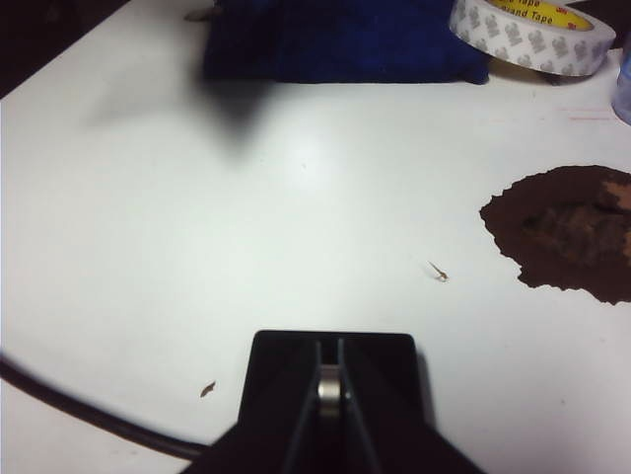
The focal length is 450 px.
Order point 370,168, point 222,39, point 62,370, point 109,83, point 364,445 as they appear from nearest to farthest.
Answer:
point 364,445 → point 62,370 → point 370,168 → point 109,83 → point 222,39

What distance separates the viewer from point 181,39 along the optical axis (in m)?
0.40

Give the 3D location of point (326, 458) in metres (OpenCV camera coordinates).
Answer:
(0.001, 0.044, 0.089)

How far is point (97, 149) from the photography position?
257 millimetres

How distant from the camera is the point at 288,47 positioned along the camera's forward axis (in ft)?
1.12

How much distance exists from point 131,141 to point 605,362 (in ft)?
0.83

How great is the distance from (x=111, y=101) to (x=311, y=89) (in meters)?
0.14

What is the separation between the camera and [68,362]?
0.15m

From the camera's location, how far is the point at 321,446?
88 mm

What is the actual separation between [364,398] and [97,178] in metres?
0.21

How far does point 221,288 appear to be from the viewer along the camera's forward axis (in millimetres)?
175

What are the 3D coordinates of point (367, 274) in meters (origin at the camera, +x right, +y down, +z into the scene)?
(0.018, 0.015, 0.179)

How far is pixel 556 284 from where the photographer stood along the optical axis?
6.89 inches

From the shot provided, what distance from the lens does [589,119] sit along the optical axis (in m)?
0.27

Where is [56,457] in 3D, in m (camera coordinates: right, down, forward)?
(-0.077, 0.064, 0.130)

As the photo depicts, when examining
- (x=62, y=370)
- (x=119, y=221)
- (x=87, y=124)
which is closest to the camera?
(x=62, y=370)

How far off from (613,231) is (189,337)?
18.3 cm

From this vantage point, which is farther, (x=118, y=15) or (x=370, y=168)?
(x=118, y=15)

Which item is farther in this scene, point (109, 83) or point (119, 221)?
point (109, 83)

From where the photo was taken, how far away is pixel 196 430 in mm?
136

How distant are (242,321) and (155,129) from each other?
0.16m

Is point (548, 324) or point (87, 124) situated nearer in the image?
point (548, 324)

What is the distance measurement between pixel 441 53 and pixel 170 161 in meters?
0.20
